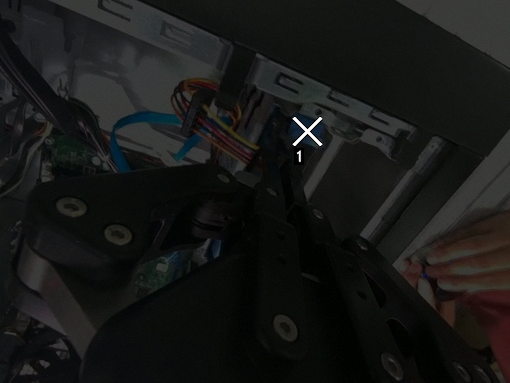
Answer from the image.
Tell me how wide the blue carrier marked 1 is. 0.7 in.
